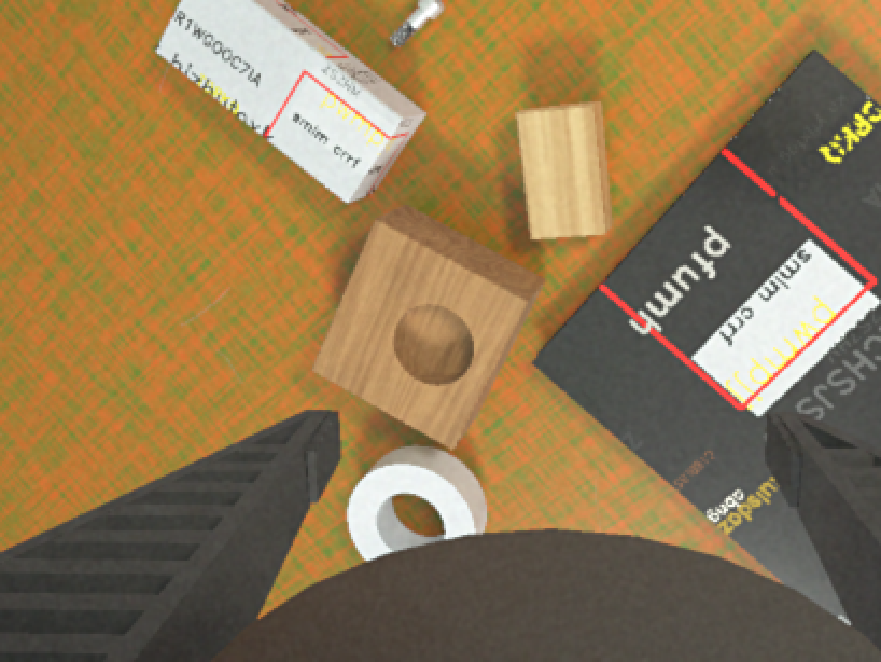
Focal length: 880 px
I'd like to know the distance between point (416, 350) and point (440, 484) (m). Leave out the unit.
0.060

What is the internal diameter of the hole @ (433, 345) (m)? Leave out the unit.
0.033

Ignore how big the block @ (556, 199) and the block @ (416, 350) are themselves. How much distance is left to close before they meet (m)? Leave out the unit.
0.018

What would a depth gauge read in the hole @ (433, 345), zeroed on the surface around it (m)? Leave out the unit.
0.012

